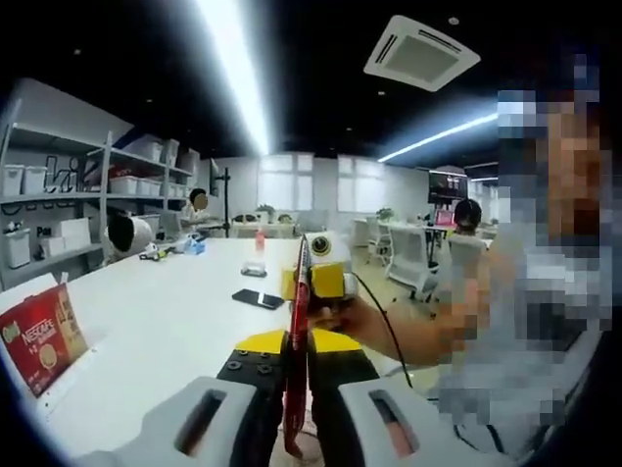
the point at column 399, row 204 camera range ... 519.1 cm
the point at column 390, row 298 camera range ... 232.3 cm
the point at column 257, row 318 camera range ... 52.2 cm
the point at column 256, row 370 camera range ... 6.3 cm
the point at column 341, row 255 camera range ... 27.4 cm
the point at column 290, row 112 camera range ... 302.4 cm
